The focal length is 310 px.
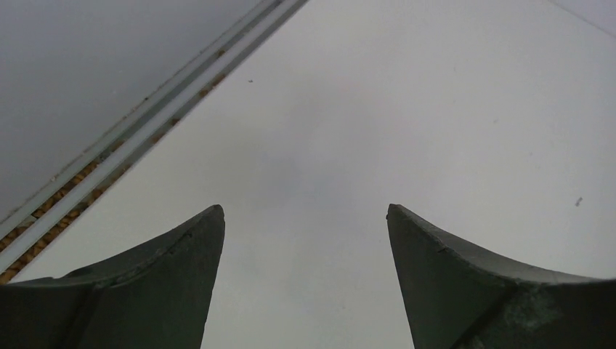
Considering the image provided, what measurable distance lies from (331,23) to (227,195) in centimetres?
22.3

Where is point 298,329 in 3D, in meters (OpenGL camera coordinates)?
(-0.009, -0.104, -0.214)

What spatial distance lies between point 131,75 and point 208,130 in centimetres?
9.0

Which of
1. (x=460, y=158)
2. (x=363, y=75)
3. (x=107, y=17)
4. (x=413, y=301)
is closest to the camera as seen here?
(x=413, y=301)

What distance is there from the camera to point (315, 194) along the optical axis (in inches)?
10.08

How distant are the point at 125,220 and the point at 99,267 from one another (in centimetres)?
16.5

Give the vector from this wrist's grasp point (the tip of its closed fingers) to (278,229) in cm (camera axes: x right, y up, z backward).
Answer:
(-2.2, -2.2, -9.0)

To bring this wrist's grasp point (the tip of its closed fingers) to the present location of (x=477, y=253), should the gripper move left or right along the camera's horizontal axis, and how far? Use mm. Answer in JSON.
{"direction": "right", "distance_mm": 50}

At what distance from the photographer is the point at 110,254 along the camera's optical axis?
8.38 inches

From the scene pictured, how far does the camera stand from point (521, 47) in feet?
1.25

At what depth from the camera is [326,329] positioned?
217 millimetres

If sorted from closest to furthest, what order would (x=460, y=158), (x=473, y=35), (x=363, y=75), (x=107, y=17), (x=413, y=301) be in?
(x=413, y=301) < (x=107, y=17) < (x=460, y=158) < (x=363, y=75) < (x=473, y=35)

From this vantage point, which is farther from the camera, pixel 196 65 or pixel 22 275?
pixel 196 65

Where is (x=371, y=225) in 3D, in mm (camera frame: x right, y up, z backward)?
(49, -39, -253)

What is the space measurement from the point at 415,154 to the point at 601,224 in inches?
7.43

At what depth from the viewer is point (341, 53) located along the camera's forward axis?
1.065 feet

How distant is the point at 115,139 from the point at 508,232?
1.136 feet

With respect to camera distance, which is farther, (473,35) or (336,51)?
(473,35)

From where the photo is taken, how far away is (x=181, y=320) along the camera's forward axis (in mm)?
99

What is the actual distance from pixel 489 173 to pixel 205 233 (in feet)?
0.89

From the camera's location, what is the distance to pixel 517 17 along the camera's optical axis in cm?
40.4

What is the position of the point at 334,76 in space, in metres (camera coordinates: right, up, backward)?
(0.023, 0.099, -0.310)

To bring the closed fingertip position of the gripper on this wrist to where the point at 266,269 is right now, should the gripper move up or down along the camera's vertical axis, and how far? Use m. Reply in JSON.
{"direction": "down", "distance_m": 0.049}

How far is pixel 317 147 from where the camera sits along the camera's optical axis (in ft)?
0.90

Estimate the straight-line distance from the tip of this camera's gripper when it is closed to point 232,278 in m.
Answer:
0.10

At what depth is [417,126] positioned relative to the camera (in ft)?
0.99

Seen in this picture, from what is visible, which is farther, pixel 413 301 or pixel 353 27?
pixel 353 27
